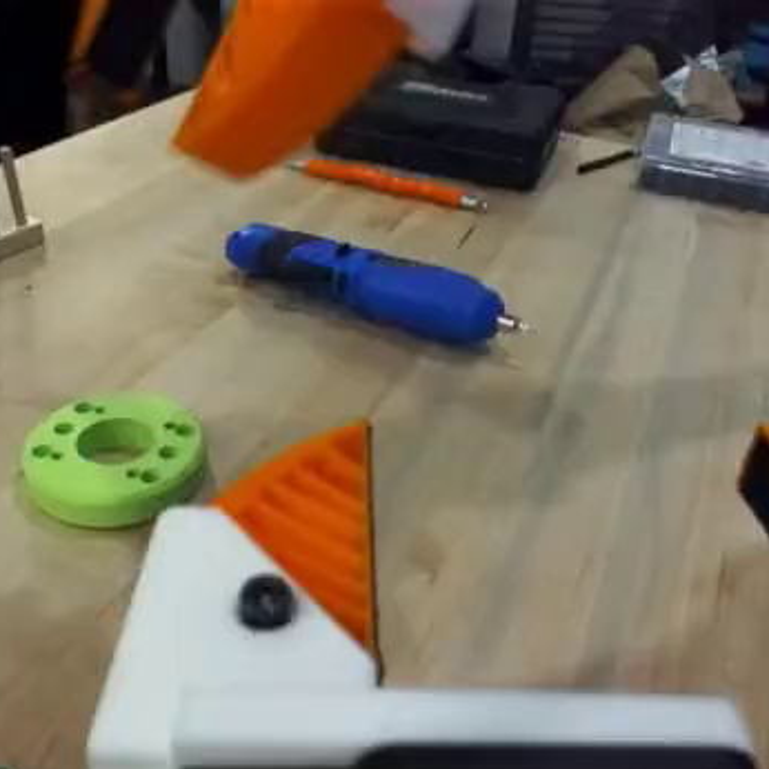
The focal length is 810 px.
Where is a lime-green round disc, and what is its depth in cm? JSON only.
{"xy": [116, 452], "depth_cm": 42.3}
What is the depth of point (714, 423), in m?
0.496
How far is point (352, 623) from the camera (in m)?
0.131
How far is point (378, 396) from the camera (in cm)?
49.0
